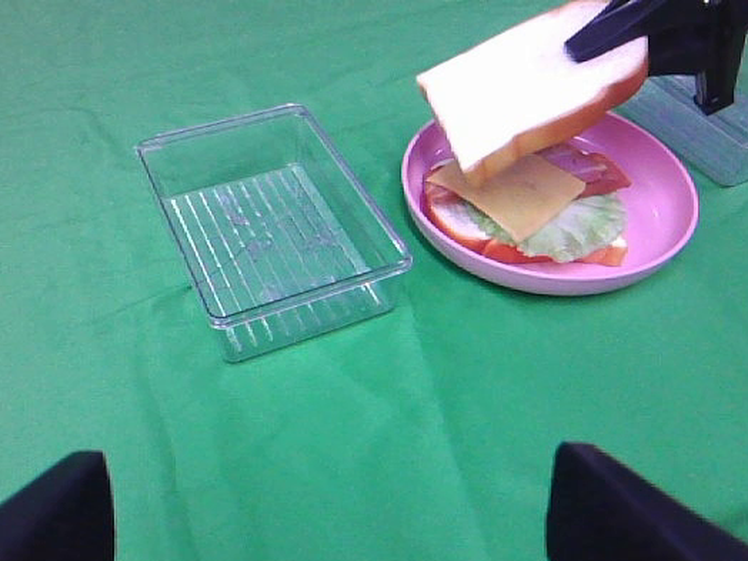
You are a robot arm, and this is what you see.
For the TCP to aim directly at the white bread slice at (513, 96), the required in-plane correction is 12.0 cm right and 4.1 cm up.
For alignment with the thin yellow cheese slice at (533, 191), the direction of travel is right.
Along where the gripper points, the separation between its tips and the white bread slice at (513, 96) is 35.8 cm.
